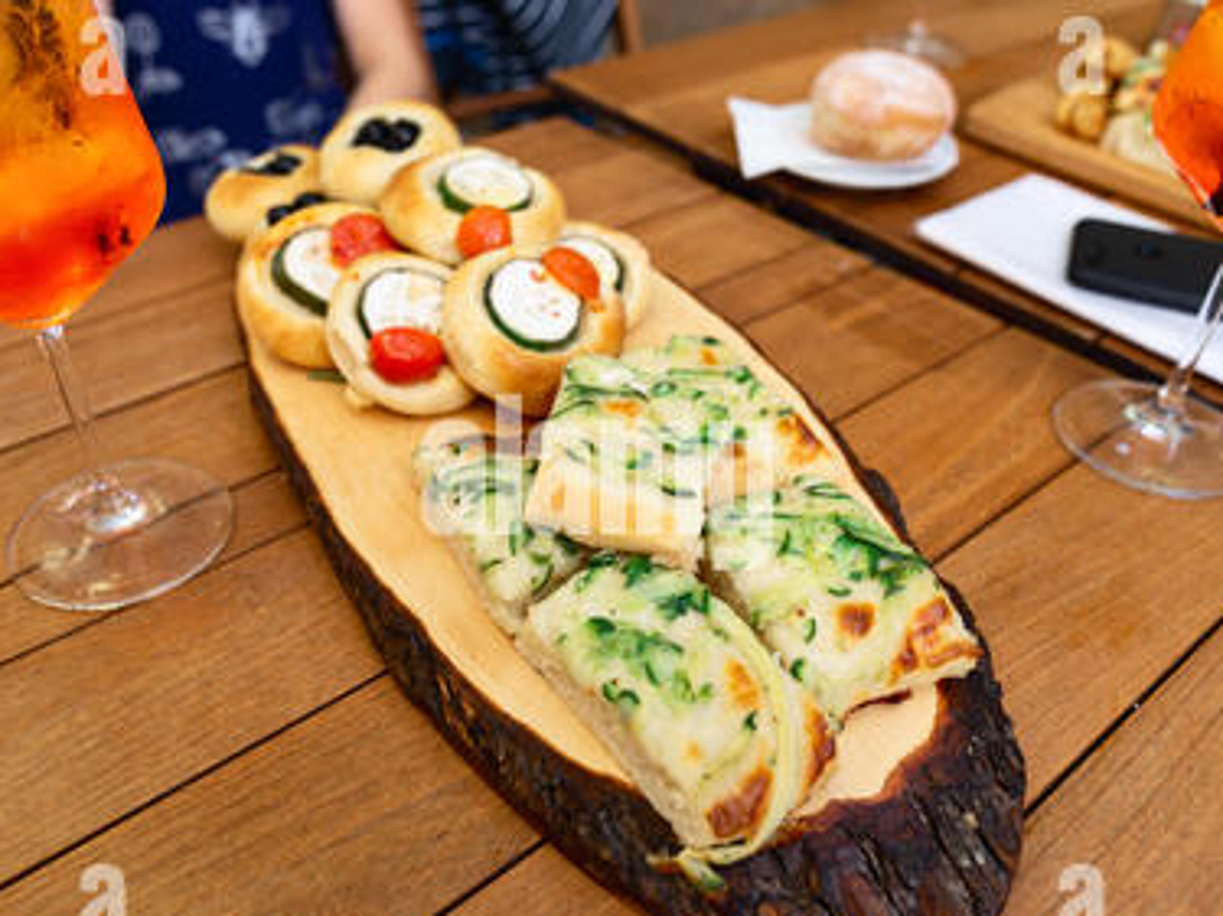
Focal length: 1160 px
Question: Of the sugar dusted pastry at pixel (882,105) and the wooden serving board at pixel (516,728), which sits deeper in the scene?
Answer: I think the sugar dusted pastry.

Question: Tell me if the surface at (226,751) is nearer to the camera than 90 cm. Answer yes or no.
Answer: Yes

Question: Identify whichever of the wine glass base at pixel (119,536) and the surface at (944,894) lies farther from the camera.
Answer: Farther: the wine glass base at pixel (119,536)

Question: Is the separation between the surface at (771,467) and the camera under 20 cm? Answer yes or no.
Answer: No

